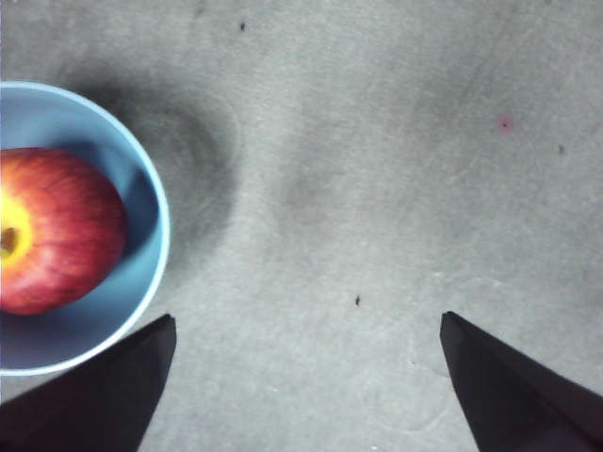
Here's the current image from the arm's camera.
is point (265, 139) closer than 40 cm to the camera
Yes.

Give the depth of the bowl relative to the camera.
The bowl sits 21.1 cm from the camera.

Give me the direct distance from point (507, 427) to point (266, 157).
From point (507, 427) to point (266, 157) it is 18.0 cm.

